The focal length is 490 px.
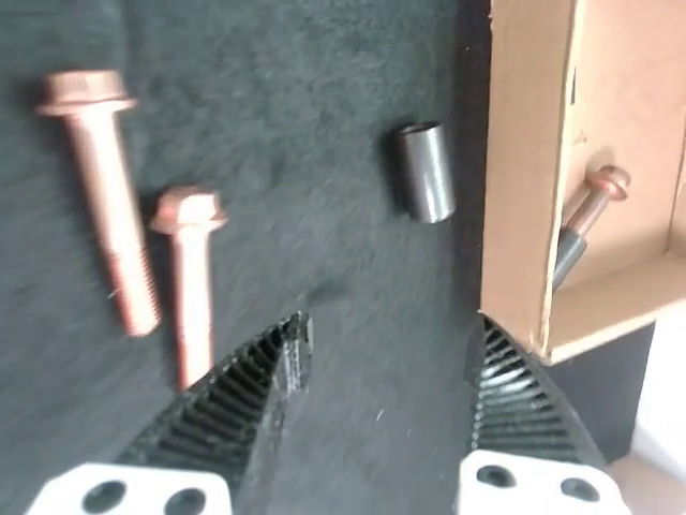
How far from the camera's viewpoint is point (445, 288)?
0.840 ft

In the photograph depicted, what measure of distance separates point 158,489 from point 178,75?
5.29 inches

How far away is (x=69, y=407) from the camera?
17.0 cm

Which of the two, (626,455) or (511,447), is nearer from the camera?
(511,447)

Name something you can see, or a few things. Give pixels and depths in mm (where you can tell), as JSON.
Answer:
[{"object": "cardboard box", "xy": [528, 184]}, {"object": "dark sleeve", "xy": [424, 173], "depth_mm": 205}]

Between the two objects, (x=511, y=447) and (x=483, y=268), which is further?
(x=483, y=268)

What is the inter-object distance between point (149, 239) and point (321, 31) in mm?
102

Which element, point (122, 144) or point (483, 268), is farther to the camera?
point (483, 268)

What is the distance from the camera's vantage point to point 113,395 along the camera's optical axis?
17.8 centimetres

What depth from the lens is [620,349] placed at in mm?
330

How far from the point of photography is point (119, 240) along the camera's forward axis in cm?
15.6

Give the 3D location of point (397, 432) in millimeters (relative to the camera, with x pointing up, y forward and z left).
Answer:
(-100, 265, -31)

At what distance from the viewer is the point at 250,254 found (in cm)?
19.3

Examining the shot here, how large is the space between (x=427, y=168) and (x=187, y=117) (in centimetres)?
9.7

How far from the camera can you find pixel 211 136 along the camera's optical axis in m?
0.174

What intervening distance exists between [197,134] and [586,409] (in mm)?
317

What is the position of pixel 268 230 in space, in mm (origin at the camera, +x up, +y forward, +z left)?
(8, 194, 29)

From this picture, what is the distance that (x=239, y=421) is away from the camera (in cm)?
9.6
